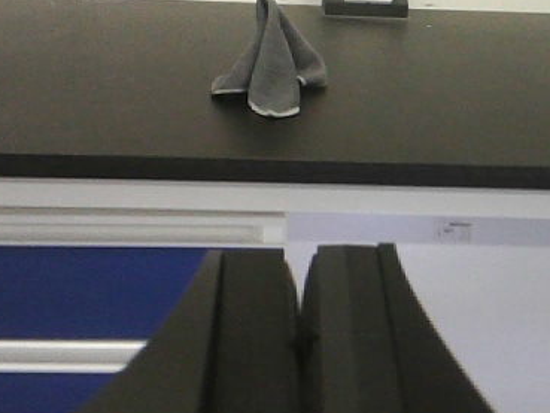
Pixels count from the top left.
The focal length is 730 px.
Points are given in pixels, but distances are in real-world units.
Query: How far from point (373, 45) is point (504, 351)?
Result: Approx. 547 mm.
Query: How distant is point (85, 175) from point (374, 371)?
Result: Approx. 615 mm.
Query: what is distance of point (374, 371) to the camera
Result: Approx. 91 mm.
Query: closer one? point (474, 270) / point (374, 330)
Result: Point (374, 330).
